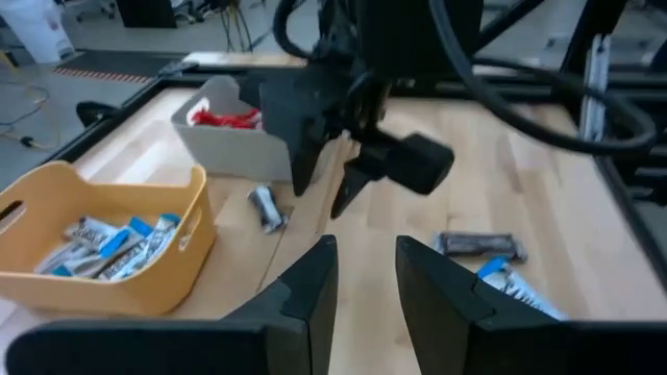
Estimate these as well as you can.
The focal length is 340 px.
Question: Does the orange basket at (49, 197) sit on the left-hand side of the gripper in this picture? Yes or no?
Answer: Yes.

Question: How far is the orange basket in front of your fingers, counting only the gripper's forward direction? I need it in mm.
Answer: 240 millimetres.

